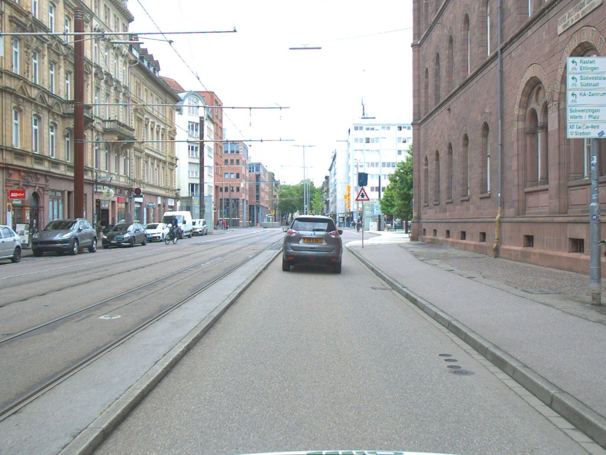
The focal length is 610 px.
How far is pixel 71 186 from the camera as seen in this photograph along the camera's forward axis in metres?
42.3

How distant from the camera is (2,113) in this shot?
108 ft

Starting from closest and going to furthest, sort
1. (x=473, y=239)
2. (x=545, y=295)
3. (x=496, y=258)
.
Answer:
1. (x=545, y=295)
2. (x=496, y=258)
3. (x=473, y=239)

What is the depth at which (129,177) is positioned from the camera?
55959 mm

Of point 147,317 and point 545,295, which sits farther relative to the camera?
point 545,295

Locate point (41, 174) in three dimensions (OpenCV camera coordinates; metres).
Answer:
(-15.65, -3.05, 37.16)

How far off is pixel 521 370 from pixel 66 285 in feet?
31.9

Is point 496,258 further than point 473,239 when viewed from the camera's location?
No

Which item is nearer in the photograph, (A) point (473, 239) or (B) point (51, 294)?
(B) point (51, 294)

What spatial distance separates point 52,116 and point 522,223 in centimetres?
3087

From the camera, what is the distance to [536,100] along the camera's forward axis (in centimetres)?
1948

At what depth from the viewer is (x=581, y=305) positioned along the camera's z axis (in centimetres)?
944

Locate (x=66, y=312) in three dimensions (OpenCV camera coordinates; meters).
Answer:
(-3.49, 1.19, 9.17)

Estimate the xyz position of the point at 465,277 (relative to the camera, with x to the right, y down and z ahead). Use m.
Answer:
(3.86, 1.13, 14.44)

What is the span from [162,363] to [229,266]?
12.3 m

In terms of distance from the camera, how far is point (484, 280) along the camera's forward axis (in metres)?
13.5

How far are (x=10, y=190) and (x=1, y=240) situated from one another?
11.4 metres

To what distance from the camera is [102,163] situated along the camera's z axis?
160 feet

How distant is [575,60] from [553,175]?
8417 millimetres

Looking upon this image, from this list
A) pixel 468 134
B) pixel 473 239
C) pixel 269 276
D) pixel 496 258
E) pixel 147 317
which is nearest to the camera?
pixel 147 317

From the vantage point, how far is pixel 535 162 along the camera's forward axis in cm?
2020

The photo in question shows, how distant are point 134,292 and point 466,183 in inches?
790

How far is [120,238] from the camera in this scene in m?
37.5
